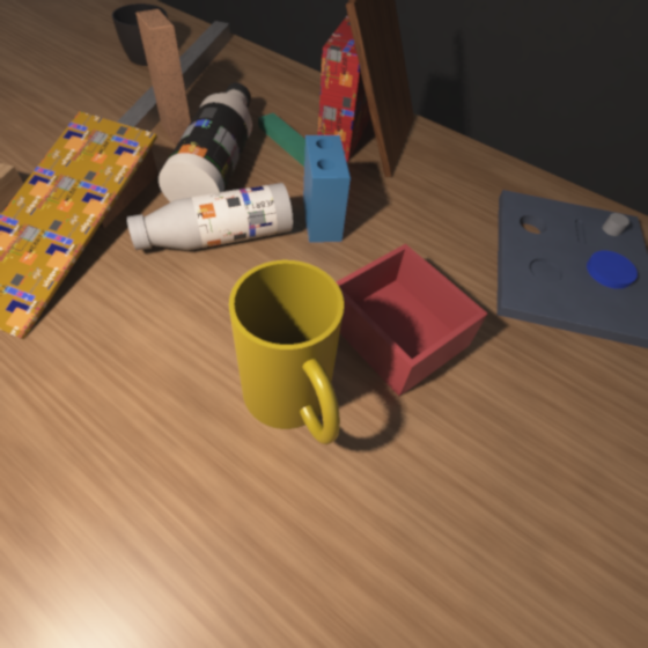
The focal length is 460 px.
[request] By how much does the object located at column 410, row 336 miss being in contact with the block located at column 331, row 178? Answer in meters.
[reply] 0.067
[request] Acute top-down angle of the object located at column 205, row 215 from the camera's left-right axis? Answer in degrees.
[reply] 19
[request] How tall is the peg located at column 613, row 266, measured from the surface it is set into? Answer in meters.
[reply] 0.007
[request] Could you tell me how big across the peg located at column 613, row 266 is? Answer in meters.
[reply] 0.043
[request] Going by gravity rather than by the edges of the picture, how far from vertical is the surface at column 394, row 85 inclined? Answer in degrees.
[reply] 22
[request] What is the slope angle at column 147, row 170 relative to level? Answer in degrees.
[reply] 90
